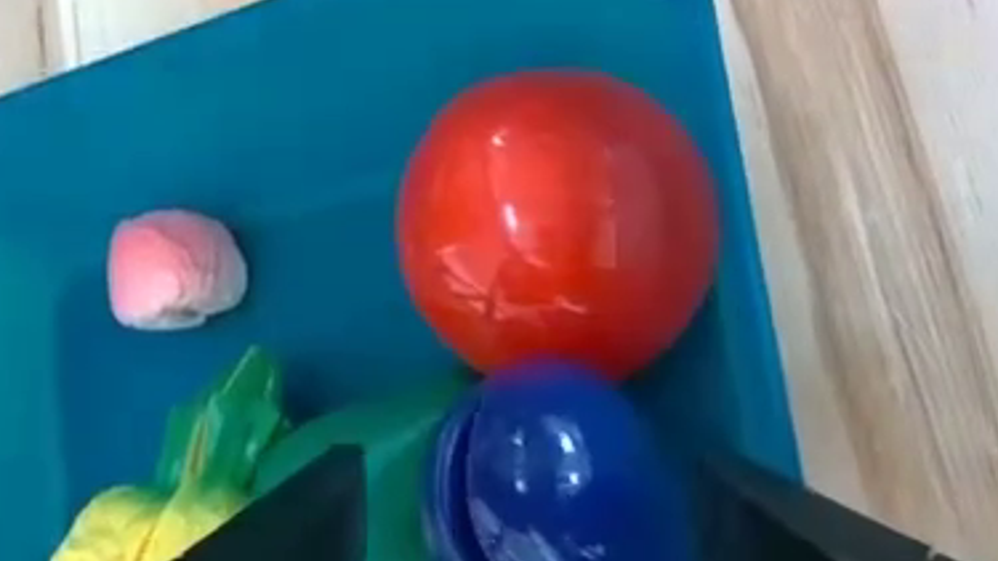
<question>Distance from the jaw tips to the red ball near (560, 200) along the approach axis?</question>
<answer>34 mm</answer>
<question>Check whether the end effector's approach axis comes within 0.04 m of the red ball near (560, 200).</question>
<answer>yes</answer>
